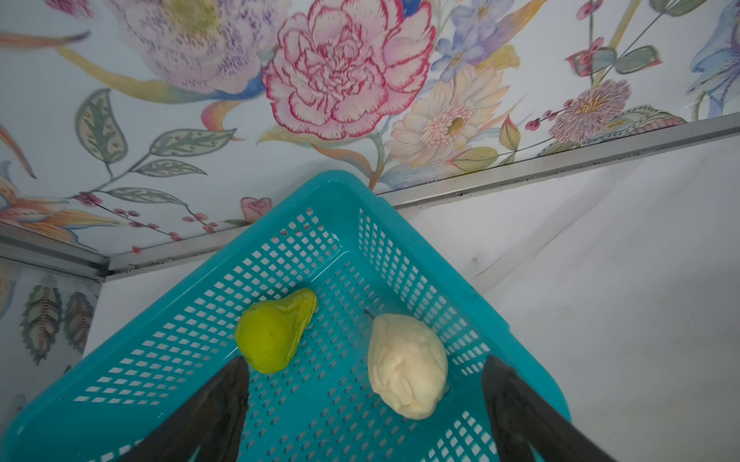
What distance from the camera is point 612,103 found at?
320 mm

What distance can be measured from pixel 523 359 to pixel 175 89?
32.9cm

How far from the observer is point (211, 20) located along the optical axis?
7.23 inches

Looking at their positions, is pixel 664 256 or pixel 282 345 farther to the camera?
pixel 664 256

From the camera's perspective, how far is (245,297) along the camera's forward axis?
274mm

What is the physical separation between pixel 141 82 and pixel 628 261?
1.610 ft

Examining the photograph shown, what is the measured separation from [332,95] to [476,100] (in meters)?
0.155

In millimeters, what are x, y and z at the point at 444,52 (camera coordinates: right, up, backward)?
(70, 145, -232)

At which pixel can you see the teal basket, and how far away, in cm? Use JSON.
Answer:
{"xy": [440, 277], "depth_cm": 19.9}

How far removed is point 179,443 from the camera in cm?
6.2

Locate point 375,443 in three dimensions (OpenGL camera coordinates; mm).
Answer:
(9, -193, -244)

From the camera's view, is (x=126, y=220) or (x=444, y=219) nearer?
(x=444, y=219)

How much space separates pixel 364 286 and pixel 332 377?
0.314ft

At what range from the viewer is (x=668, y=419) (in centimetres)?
22.4

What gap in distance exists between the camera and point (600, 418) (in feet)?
0.758

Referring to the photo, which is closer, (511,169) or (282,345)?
(282,345)

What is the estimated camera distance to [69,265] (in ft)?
1.230

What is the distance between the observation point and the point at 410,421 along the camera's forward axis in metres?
0.247
